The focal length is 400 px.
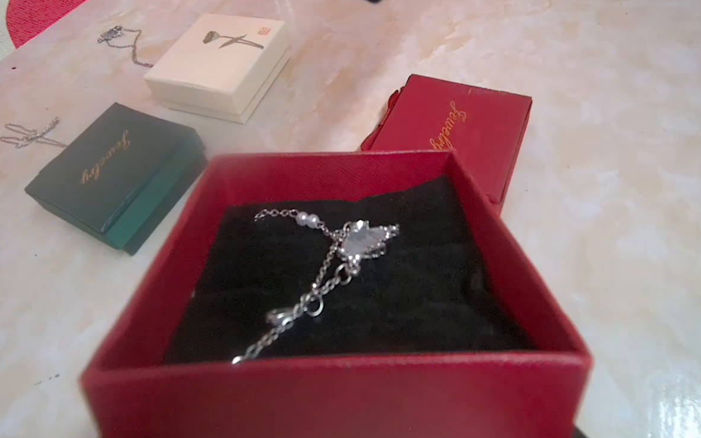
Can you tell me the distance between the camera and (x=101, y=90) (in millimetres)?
370

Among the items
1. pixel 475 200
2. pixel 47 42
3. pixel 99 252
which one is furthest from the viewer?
pixel 47 42

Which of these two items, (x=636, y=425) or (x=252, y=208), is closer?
(x=252, y=208)

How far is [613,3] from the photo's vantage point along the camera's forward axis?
0.33 metres

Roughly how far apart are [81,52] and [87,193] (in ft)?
0.84

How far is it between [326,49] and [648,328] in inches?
11.59

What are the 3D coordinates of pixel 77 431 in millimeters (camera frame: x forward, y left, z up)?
(214, 139, -100)

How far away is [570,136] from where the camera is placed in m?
0.26

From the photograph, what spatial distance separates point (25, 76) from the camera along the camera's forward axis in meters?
0.40

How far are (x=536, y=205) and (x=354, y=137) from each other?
0.419 ft

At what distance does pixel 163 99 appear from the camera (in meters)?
0.33

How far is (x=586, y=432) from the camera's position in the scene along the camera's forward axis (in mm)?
183

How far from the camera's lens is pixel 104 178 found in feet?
0.83

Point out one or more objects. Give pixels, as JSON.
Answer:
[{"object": "pale pendant", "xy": [326, 270]}]

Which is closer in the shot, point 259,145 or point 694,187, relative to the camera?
point 694,187

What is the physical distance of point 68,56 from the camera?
411 mm

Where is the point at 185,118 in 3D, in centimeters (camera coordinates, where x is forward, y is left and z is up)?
(32.8, 14.0, 8.0)

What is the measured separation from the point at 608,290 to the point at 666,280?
29mm
